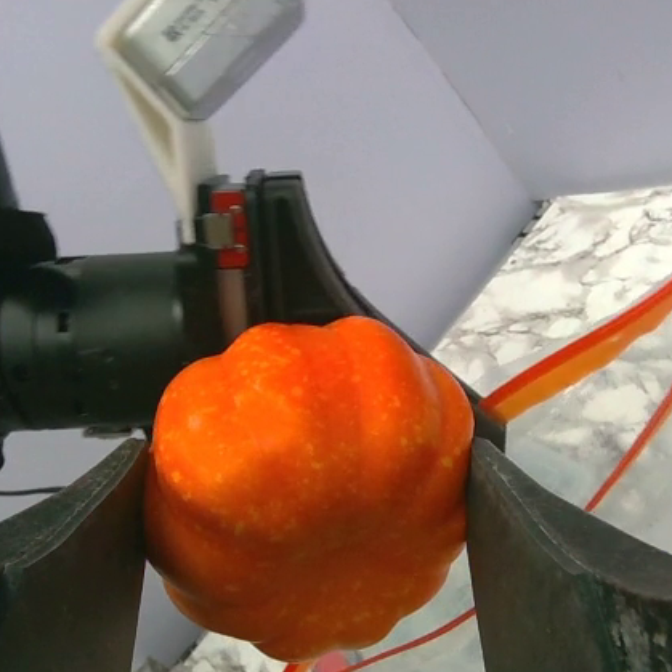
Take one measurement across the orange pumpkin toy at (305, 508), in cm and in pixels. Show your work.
Real size ~ 7.3 cm
Edge pixels: (294, 663), (320, 325)
Apparent size = sqrt((320 - 294)**2 + (663 - 325)**2) = 339 px
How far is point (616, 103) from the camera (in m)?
0.61
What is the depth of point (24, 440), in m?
0.63
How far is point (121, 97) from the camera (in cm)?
60.9
